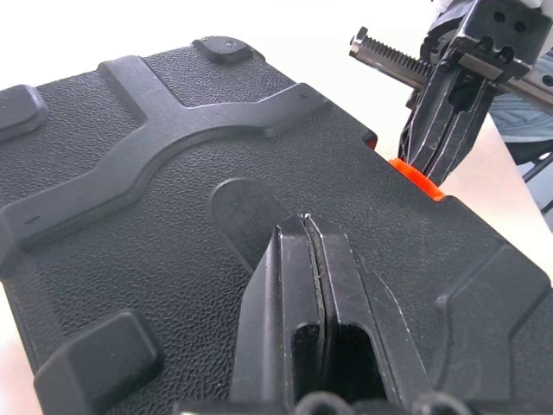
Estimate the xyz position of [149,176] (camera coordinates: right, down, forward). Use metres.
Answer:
(-0.042, -0.011, 0.112)

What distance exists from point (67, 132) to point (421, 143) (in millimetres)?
145

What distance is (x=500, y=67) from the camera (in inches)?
5.67

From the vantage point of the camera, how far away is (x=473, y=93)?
0.152 m

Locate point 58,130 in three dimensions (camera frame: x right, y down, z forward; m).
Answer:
(-0.080, -0.029, 0.124)

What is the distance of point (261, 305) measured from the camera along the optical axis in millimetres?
61

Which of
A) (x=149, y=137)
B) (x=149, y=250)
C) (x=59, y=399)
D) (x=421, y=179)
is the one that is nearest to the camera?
(x=59, y=399)

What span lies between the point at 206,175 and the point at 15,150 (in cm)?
7.0

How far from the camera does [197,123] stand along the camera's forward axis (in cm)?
12.6

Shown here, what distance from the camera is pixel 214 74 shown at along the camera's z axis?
15.1 centimetres

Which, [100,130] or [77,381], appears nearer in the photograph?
[77,381]

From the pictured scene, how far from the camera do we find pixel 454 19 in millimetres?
156

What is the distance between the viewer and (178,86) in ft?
0.469

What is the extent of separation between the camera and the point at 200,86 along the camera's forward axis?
14.5cm

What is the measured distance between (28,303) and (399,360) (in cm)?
9.4

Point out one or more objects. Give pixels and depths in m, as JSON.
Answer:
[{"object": "lid", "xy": [155, 174], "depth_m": 0.114}]

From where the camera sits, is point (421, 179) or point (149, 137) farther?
point (421, 179)

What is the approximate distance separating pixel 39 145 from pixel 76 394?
0.087 meters
